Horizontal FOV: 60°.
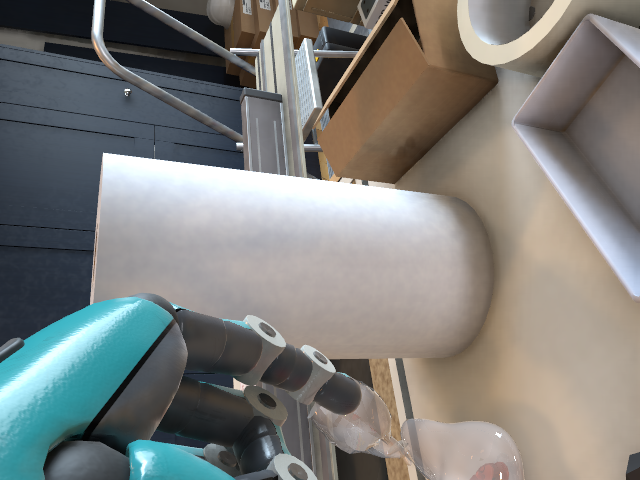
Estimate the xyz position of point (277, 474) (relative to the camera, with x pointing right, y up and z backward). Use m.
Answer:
(-0.007, -0.040, -0.093)

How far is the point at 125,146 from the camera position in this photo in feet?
8.267

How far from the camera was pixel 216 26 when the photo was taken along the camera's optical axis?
3763 millimetres

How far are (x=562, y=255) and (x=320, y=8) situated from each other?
181.4 centimetres

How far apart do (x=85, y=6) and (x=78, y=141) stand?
154.5 cm

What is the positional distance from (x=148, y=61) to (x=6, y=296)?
6.520 feet

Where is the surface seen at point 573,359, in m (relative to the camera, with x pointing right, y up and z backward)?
(0.145, -0.068, -0.315)

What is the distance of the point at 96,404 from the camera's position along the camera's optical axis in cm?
6.1

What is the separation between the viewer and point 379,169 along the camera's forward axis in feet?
1.592

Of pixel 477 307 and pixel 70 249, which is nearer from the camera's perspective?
pixel 477 307

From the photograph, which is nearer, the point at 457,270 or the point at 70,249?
the point at 457,270

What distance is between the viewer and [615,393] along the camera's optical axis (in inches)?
11.36

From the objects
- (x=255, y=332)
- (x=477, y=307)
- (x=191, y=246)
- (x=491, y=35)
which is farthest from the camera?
(x=477, y=307)

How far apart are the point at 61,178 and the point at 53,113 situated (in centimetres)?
33.9

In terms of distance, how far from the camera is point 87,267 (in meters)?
2.192

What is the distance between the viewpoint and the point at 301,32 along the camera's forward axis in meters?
3.064

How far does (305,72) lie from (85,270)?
124.7 centimetres

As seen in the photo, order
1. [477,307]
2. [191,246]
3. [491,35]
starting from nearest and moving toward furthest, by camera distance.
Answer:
[191,246]
[491,35]
[477,307]

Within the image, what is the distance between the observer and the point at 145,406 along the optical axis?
0.066 meters

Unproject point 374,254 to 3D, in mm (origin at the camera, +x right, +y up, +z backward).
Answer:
(34, -9, -345)

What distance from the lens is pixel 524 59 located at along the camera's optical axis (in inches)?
11.97

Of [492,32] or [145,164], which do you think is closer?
[145,164]

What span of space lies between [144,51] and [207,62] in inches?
16.30
